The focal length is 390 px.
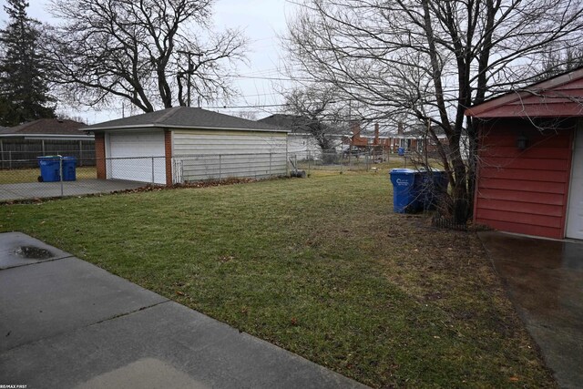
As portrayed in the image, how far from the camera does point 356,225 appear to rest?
7.95 m

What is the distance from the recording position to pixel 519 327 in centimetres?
356

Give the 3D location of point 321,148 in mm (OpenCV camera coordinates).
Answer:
(818, -1283, 10883)

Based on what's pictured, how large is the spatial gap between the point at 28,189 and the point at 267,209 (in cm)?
927

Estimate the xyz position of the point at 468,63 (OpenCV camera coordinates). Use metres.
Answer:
(3.17, -2.35, 7.05)

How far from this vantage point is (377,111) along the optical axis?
705 cm

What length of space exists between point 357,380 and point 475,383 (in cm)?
81

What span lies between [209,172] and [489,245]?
12799 mm

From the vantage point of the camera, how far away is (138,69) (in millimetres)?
25922

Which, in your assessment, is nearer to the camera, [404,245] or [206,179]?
[404,245]

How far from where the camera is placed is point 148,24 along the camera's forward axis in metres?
25.4

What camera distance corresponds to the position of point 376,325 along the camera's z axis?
3.54m

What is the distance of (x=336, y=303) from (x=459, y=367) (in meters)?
1.37

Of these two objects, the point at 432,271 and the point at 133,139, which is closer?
the point at 432,271

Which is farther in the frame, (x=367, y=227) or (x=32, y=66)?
(x=32, y=66)

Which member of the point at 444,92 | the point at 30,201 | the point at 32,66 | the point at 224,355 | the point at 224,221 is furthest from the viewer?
the point at 32,66

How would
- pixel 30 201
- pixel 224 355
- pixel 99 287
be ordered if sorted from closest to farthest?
pixel 224 355
pixel 99 287
pixel 30 201

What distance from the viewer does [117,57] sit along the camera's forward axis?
2461 centimetres

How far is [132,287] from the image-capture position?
4.47 metres

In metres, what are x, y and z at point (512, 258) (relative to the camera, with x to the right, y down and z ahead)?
(3.21, 0.93, 5.73)

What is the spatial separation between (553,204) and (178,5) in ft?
85.8

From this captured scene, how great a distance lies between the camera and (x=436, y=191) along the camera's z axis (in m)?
8.24

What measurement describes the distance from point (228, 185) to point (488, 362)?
13.6m
